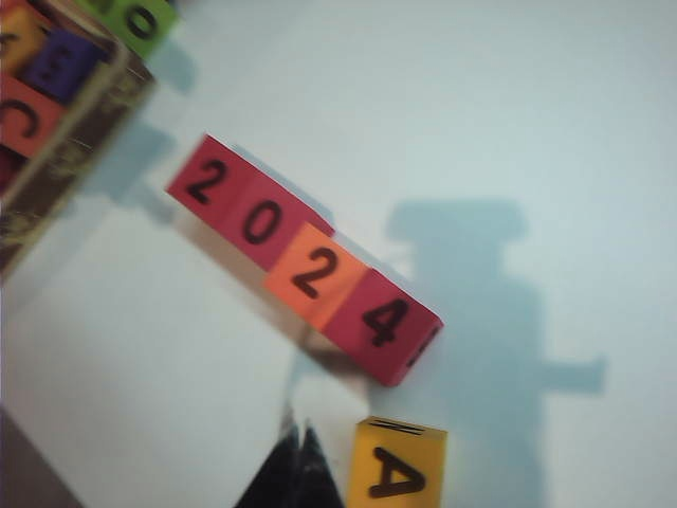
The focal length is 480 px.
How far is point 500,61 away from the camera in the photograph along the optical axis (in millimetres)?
348

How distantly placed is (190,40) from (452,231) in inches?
11.24

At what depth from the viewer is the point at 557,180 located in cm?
32.3

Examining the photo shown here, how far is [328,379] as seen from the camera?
33.5cm

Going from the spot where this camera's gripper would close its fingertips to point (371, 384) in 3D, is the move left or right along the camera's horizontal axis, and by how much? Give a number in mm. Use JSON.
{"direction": "right", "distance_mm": 27}

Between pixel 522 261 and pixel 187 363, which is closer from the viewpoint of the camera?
pixel 522 261

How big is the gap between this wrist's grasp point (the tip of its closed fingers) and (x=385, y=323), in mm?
190

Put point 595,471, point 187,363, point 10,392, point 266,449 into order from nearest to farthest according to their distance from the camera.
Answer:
point 595,471 → point 266,449 → point 187,363 → point 10,392

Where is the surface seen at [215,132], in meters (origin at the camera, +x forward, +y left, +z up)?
(0.400, 0.107, 0.099)

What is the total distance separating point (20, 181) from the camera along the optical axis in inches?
14.96

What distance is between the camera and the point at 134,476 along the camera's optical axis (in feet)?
1.160

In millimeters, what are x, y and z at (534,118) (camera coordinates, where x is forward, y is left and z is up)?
(334, -132, 93)

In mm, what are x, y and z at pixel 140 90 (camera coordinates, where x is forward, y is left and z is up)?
(417, 176, 139)

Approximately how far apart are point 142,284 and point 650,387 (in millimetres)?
363

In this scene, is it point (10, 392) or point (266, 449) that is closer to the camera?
point (266, 449)

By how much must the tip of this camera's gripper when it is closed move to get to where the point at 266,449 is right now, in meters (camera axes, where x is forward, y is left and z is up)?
(0.239, 0.046, -0.099)

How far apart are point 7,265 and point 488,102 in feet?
1.371

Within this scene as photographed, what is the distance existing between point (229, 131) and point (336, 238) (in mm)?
133

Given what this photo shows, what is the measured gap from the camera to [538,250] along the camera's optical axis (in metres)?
0.317

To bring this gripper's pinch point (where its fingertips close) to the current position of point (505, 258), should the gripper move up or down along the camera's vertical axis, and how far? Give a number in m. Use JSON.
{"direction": "up", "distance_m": 0.033}

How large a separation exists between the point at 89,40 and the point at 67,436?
312mm

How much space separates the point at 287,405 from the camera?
33.8cm

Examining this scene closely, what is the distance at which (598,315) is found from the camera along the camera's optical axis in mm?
301

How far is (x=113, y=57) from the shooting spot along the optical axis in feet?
1.264

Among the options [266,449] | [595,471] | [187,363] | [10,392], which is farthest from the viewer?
[10,392]

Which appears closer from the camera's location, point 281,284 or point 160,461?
point 281,284

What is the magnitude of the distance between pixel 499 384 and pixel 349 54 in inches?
10.58
